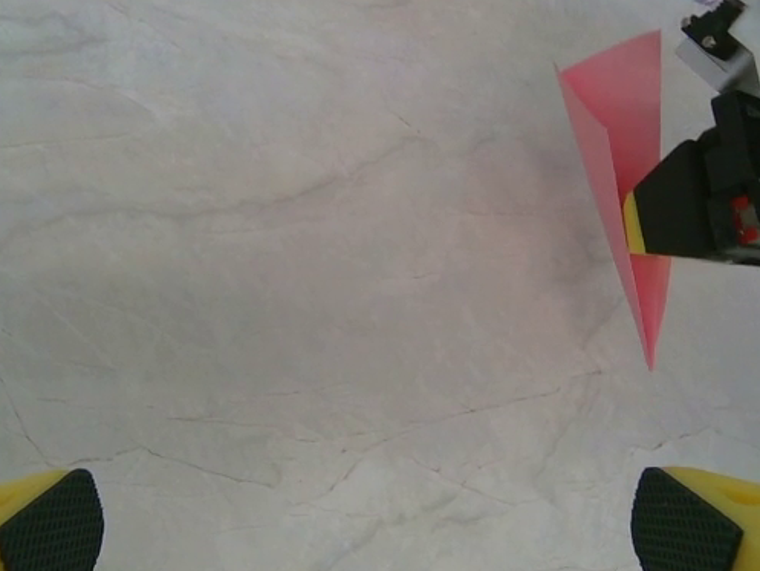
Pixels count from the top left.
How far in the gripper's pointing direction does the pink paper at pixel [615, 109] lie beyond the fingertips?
Close to 30.5 cm.

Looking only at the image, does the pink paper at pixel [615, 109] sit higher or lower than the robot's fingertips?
The pink paper at pixel [615, 109] is higher in the image.

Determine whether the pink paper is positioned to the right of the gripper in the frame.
Yep

